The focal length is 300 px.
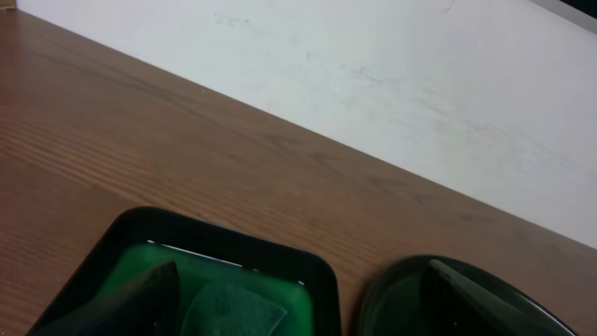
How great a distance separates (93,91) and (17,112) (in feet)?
0.354

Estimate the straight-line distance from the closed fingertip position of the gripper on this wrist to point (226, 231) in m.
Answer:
0.182

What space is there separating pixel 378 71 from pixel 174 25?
0.375 metres

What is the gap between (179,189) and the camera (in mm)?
342

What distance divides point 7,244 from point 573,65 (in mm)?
795

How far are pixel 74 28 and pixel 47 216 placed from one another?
1.542 ft

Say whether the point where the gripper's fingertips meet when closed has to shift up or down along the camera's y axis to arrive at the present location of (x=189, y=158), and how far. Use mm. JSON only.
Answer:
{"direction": "up", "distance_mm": 47}

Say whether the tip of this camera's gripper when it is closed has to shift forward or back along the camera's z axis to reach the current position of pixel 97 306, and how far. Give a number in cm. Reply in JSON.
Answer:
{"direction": "back", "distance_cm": 3.2}

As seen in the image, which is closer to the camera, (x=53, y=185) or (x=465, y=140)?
(x=53, y=185)

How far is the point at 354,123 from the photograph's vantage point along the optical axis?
0.604m

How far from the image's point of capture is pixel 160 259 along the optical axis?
256 millimetres

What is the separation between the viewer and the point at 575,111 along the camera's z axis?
0.564m

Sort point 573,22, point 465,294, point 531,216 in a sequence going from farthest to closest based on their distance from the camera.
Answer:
point 531,216
point 573,22
point 465,294

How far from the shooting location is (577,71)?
53.0 centimetres

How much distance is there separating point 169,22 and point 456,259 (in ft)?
2.020

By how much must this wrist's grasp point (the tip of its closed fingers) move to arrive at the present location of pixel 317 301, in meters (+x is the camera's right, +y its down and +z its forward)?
(0.016, 0.088, 0.181)

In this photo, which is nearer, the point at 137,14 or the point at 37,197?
the point at 37,197

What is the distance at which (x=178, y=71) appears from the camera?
577 millimetres

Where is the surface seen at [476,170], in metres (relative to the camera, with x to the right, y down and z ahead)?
(0.370, 0.004, 0.636)

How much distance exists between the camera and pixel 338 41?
532 mm

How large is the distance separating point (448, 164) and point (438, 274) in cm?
61.2

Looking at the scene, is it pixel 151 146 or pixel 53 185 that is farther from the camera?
pixel 151 146

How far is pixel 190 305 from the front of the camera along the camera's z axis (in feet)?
0.687

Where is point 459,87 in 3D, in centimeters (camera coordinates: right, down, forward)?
(29.2, -15.0, 55.6)

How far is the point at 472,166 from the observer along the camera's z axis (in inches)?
24.92

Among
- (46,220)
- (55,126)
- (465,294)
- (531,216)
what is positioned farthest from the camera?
(531,216)

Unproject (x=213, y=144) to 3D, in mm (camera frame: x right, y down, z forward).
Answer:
(-128, -35, 441)
